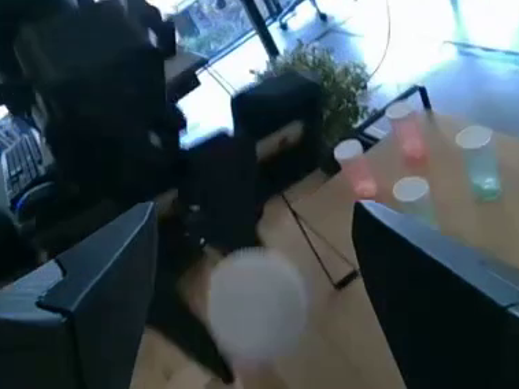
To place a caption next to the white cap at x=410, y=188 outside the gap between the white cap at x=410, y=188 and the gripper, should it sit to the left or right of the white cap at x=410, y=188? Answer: right
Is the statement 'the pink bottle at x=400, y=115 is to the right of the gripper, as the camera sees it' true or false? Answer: true
